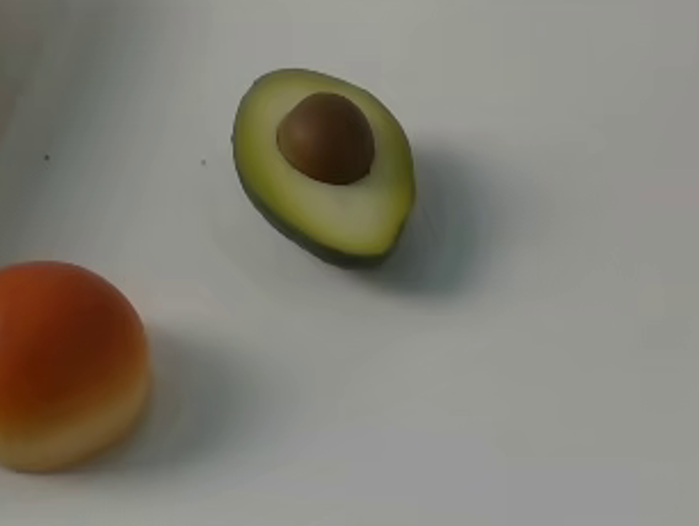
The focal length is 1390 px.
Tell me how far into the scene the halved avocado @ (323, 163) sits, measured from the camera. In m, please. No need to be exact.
0.45 meters.
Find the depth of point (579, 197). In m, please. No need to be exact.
0.49 meters.
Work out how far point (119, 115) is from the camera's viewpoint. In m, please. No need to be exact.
0.54 meters.
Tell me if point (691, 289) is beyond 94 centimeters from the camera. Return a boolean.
False
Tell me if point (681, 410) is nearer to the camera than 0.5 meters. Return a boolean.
True
